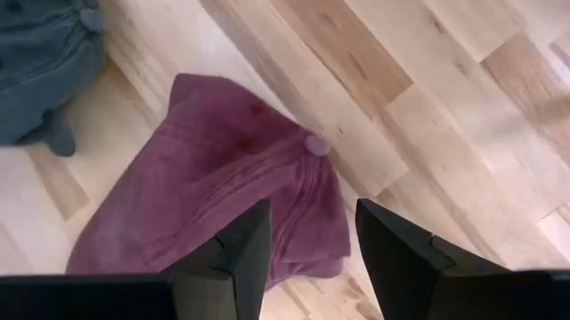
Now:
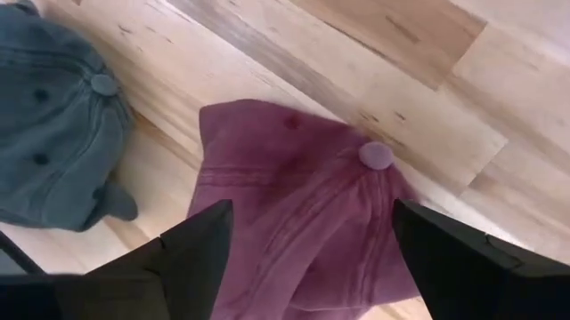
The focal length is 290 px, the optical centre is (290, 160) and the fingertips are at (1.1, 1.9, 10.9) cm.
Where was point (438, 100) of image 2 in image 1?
[371, 126]
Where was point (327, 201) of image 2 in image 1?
[270, 168]
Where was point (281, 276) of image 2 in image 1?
[213, 220]
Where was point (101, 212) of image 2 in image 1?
[42, 133]
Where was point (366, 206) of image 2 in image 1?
[299, 180]
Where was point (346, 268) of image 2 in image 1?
[272, 222]
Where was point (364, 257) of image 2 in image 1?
[288, 218]
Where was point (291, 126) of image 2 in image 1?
[254, 112]
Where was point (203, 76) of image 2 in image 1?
[188, 49]
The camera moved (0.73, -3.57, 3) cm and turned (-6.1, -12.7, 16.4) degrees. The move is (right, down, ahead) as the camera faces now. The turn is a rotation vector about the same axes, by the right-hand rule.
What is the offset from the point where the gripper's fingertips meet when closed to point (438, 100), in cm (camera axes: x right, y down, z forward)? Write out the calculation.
In image 1: (371, 126)
Lens distortion: small
With the camera's turn undone = (371, 126) rotated by (6.1, 12.7, -16.4) degrees = (429, 56)
Disparity in y = 56 - 100 = -44 px
Pixels from centre = 56 - 160 = -104 px
Depth = (focal length × move down - pixels from centre × move ahead) / disparity = (290 × (-3.57) - (-104) × 3) / (-44) = (-1035.3 - (-312)) / (-44) = -723.3 / (-44) = 16.4 cm
Right of the camera = (x - centre x) × depth / focal length = (438 - 290) × 16.4 / 290 = 8.4 cm
Down from the camera = (y - centre y) × depth / focal length = (100 - 160) × 16.4 / 290 = -3.4 cm
From the fingertips = (right, down, depth) - fingertips = (8.4, -3.4, 16.4) - (1.1, 1.9, 10.9) = (7.3, -5.3, 5.5) cm
Between the fingers? no
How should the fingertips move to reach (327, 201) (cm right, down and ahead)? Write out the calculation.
In image 1: (270, 168)
Lens distortion: small
With the camera's turn undone = (270, 168) rotated by (6.1, 12.7, -16.4) degrees = (333, 133)
Disparity in y = 133 - 201 = -68 px
Pixels from centre = 133 - 160 = -27 px
Depth = (focal length × move down - pixels from centre × move ahead) / disparity = (290 × (-3.57) - (-27) × 3) / (-68) = (-1035.3 - (-81)) / (-68) = -954.3 / (-68) = 14.0 cm
Right of the camera = (x - centre x) × depth / focal length = (327 - 290) × 14.0 / 290 = 1.8 cm
Down from the camera = (y - centre y) × depth / focal length = (201 - 160) × 14.0 / 290 = 2.0 cm
From the fingertips = (right, down, depth) - fingertips = (1.8, 2.0, 14.0) - (1.1, 1.9, 10.9) = (0.7, 0.1, 3.1) cm
Between the fingers? no
